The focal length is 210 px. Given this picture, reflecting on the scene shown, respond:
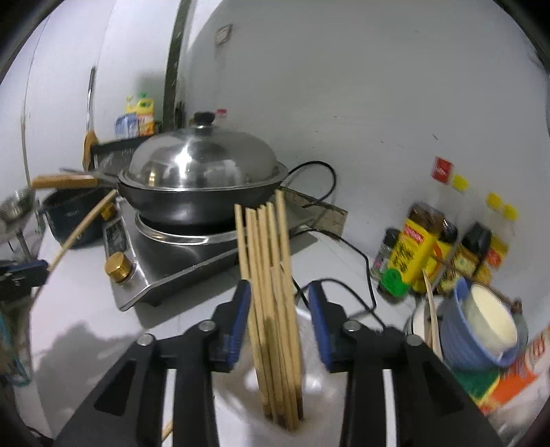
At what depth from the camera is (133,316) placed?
0.820ft

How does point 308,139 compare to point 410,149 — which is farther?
point 308,139

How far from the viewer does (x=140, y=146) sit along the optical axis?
0.961ft

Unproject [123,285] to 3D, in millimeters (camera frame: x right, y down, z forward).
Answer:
(-205, 73, 218)

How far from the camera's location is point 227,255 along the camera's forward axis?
0.294m

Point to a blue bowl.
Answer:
(457,337)

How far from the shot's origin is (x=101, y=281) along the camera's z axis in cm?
28.8

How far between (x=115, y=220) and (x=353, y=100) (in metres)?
0.570

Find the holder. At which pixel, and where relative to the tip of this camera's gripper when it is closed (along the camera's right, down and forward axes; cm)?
(320, 389), offset (5.0, 15.7, 7.1)

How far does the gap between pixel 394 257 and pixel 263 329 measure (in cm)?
26.3

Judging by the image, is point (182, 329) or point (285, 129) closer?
point (182, 329)

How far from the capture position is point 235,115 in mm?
633

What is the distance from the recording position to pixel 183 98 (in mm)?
826

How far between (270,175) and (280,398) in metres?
0.304

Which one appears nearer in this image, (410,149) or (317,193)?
(410,149)

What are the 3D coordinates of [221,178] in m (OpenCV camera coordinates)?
(-0.078, -0.071, 0.279)

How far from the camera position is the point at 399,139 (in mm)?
348

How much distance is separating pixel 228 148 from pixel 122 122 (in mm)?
790

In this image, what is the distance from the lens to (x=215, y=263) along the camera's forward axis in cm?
28.9
